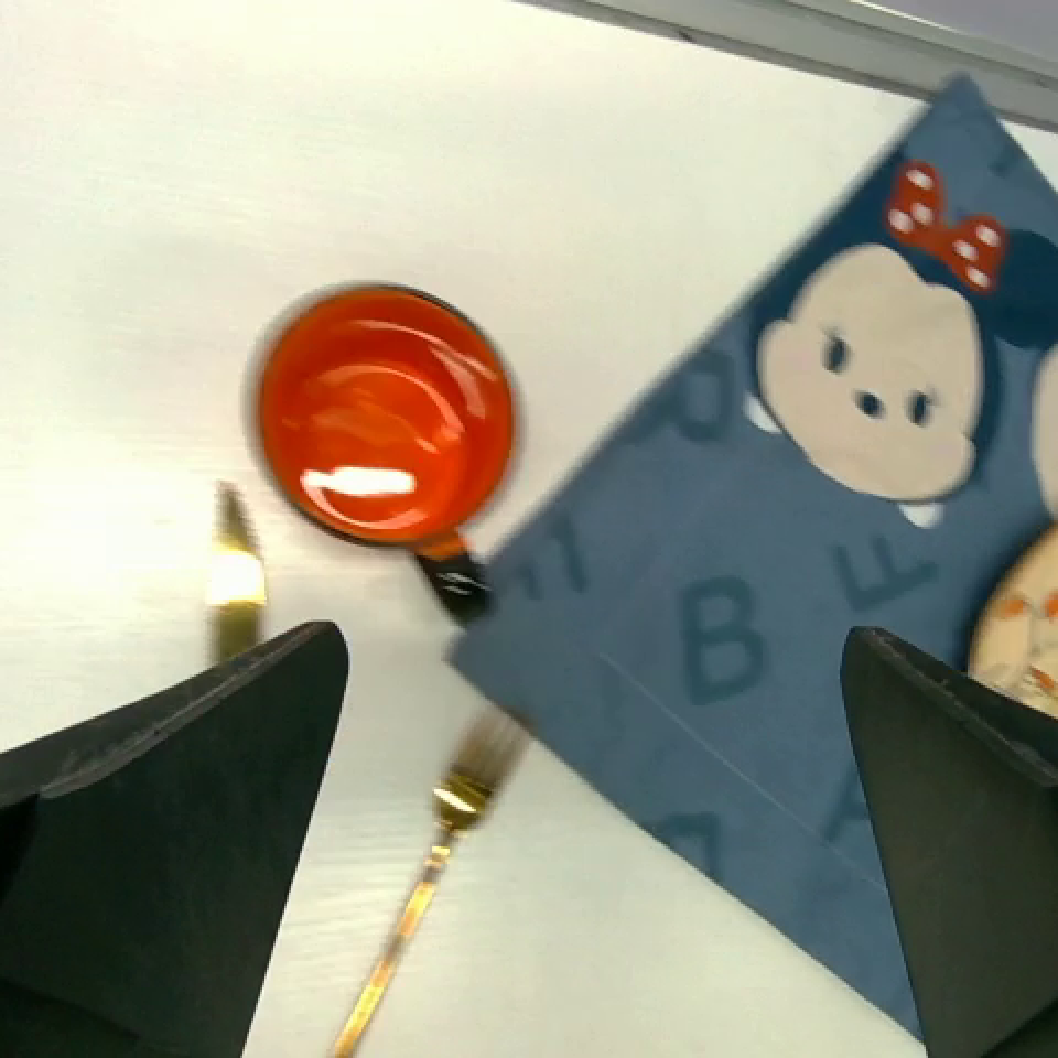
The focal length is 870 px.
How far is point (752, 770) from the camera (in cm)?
41.4
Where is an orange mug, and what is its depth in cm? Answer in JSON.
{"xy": [386, 417], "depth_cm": 29.9}
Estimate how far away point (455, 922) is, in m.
0.366
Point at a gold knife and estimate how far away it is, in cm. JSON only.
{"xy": [234, 596], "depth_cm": 34.3}
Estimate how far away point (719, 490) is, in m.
0.416
